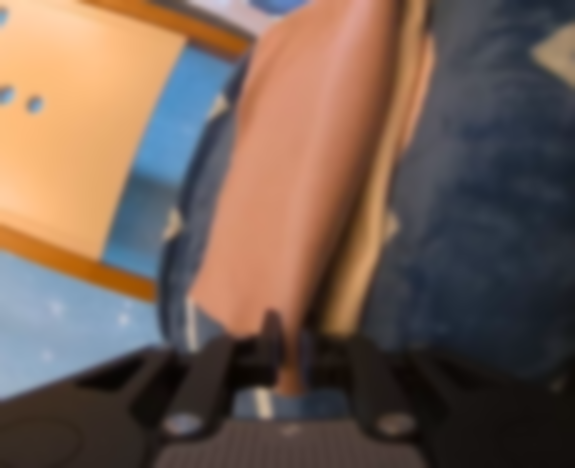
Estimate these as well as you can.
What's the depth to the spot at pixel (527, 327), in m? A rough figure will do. The camera is 0.09m from the spot at pixel (527, 327).
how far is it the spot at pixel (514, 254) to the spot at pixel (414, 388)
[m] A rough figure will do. Somewhere around 0.06m.
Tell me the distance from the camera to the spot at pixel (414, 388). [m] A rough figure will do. Depth: 0.08m.
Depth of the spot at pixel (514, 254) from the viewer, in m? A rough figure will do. 0.10m or so.
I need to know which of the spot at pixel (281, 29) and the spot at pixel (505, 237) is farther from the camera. The spot at pixel (281, 29) is more distant.
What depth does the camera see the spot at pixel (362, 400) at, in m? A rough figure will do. About 0.07m.
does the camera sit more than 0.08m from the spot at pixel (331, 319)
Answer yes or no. Yes.
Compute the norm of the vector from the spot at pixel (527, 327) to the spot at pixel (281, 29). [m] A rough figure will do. That's roughly 0.29m.
